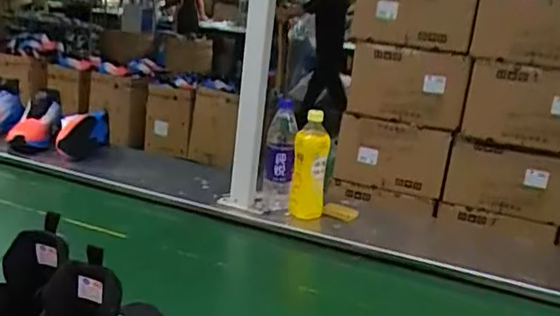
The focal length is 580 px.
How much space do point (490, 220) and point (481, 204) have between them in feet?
0.308

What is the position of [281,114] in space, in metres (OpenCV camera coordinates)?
(0.004, -0.085, 1.129)

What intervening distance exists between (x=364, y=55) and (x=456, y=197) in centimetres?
74.6

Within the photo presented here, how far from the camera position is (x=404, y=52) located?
7.582ft

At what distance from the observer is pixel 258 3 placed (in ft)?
3.295

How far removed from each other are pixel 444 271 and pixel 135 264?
552 mm

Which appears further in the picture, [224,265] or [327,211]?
[327,211]

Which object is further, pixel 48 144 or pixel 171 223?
pixel 48 144

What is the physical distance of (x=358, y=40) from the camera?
2.335 metres

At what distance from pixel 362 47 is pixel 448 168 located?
25.33 inches

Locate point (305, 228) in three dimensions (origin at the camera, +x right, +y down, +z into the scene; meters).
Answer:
(0.052, 0.142, 1.174)

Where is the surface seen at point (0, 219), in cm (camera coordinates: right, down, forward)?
(-56.3, 12.5, 116.2)

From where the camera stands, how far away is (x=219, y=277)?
1005 mm

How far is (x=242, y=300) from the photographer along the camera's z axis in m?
1.041

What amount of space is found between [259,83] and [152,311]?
1.698ft

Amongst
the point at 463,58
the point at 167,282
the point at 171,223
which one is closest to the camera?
the point at 167,282

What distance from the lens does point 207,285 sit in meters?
1.007

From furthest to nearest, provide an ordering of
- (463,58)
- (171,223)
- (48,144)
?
(463,58), (48,144), (171,223)

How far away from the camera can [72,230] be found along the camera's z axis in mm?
1040

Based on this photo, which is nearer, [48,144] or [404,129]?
[48,144]

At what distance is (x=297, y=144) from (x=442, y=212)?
1.592 metres

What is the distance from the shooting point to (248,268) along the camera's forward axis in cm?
102.9

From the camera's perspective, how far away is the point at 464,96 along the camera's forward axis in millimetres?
2348
